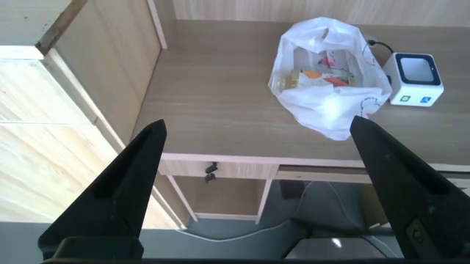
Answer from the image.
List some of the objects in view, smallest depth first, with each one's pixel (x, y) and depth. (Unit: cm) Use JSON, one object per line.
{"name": "wooden cabinet", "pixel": [76, 75], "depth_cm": 33.7}
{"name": "white cube device", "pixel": [415, 79], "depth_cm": 53.4}
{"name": "white plastic bag", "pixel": [336, 46], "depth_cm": 60.5}

